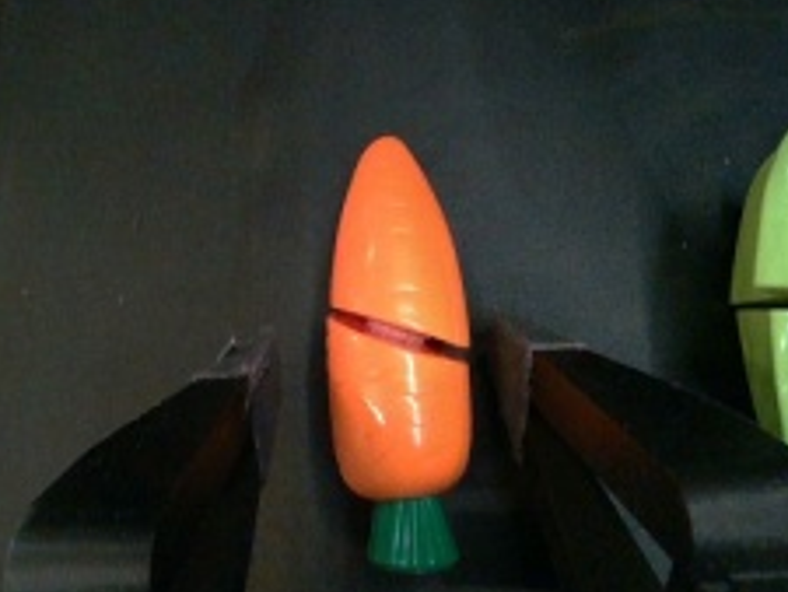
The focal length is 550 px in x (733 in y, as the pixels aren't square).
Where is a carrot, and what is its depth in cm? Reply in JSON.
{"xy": [397, 324], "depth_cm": 12.7}
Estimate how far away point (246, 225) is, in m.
0.166
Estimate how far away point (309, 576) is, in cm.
14.0
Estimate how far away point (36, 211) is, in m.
0.178
